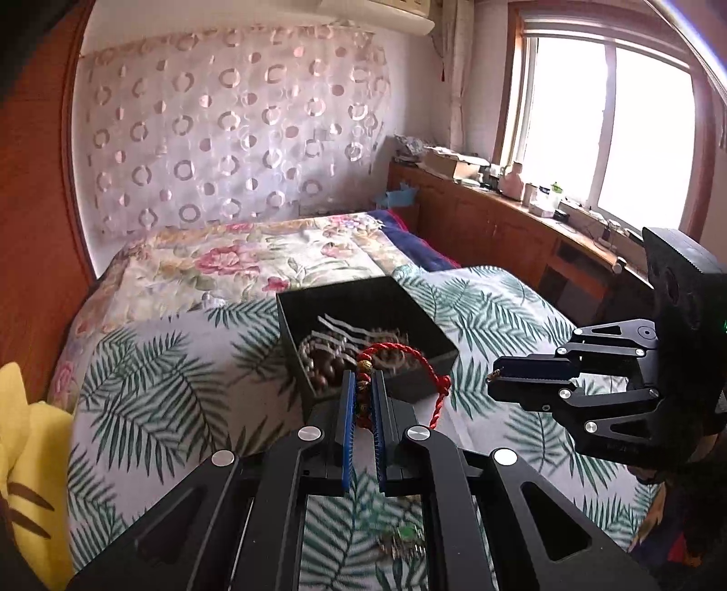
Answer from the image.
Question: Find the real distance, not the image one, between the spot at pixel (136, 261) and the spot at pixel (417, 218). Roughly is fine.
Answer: 69 in

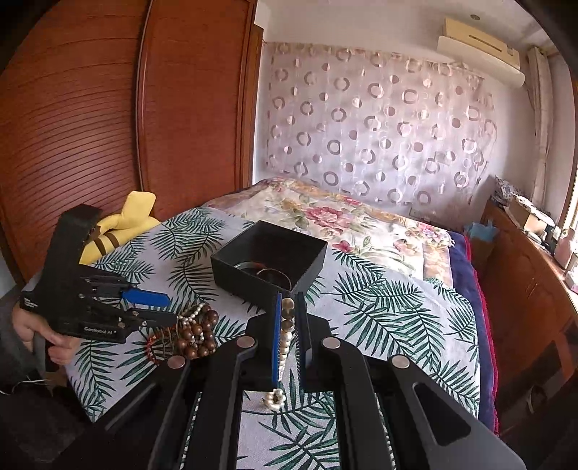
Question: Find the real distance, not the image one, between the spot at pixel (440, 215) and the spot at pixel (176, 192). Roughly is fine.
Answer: 83 in

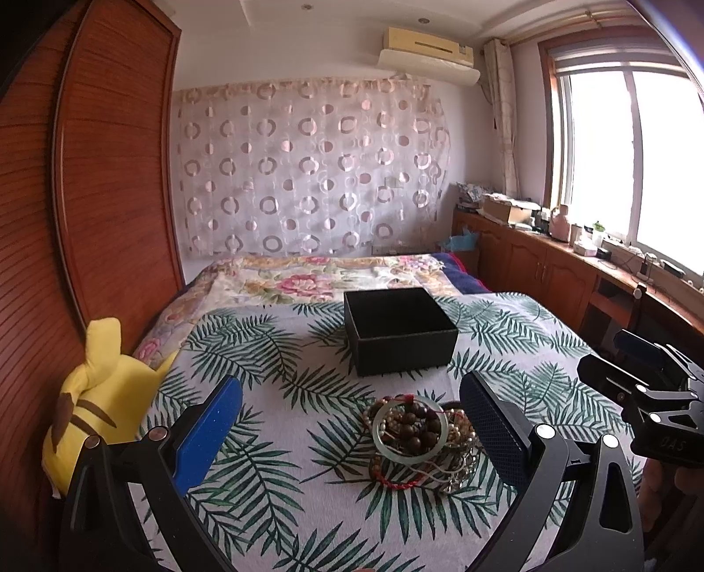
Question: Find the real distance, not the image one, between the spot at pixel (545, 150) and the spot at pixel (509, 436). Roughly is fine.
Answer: 90 in

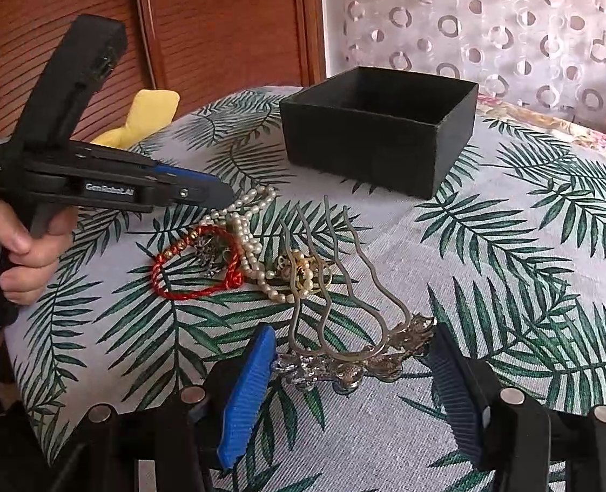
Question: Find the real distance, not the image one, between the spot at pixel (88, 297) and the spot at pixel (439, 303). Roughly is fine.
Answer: 9 in

